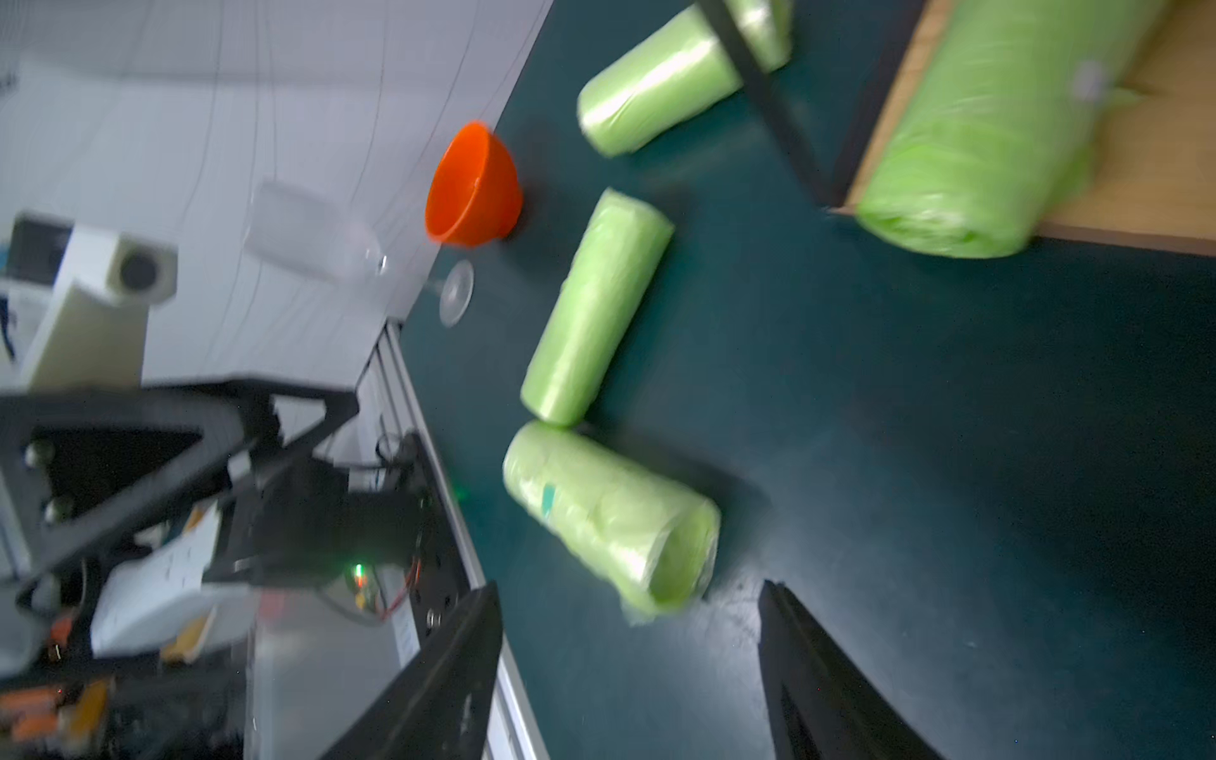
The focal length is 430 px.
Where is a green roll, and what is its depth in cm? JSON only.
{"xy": [627, 235], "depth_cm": 25.3}
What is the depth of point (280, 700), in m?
0.559
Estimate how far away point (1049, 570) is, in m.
0.139
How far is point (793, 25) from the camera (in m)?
0.257
